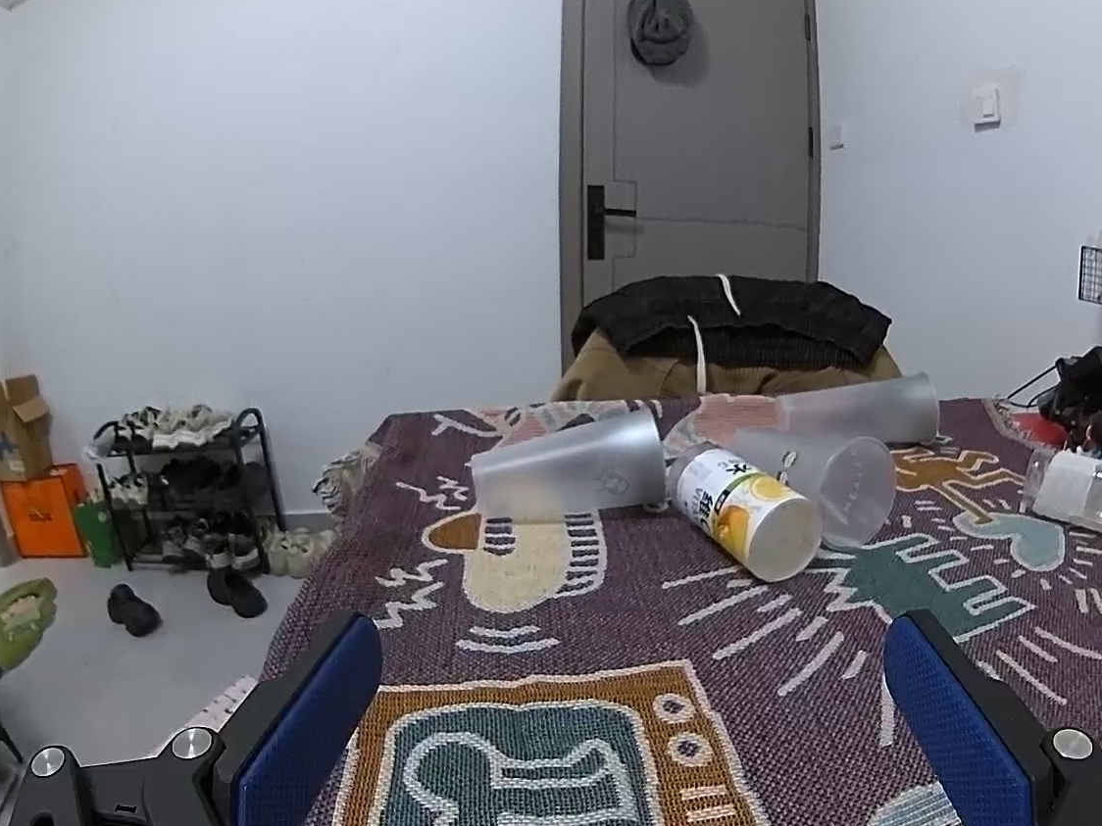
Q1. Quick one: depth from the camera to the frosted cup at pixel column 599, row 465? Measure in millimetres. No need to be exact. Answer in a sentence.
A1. Looking through the camera, the frosted cup at pixel column 599, row 465 is about 477 mm away.

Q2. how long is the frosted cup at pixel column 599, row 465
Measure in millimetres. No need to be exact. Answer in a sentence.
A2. End to end, the frosted cup at pixel column 599, row 465 spans about 152 mm.

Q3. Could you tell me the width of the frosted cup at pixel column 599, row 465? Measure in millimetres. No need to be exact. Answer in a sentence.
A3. The breadth of the frosted cup at pixel column 599, row 465 is about 67 mm.

